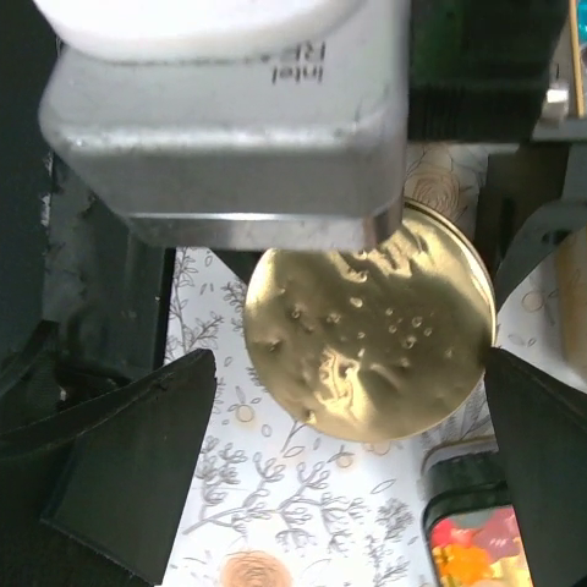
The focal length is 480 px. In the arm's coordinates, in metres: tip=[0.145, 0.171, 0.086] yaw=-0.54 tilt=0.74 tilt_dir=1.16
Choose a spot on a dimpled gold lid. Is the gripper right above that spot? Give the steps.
Dimpled gold lid: at (368, 343)
Going straight down, the gripper lands at: (352, 354)
Offset right in the picture ≈ 0.005 m
Offset up in the picture ≈ 0.003 m
Picture right, in the arm's axes = (cos(yaw), sin(yaw)) = (cos(-0.54), sin(-0.54)) = (0.858, -0.514)
Picture up, in the arm's axes = (-sin(yaw), cos(yaw)) = (0.514, 0.858)
Move = offset right · picture right + offset up · picture up = 0.005 · (0.858, -0.514) + 0.003 · (0.514, 0.858) = (0.006, 0.000) m
Goal = tip + move = (0.145, 0.171) + (0.006, 0.000) = (0.151, 0.171) m
Distance to move = √(0.006² + 0.000²) = 0.006 m
Lined up (within 0.02 m)? 0.006 < 0.02, so yes
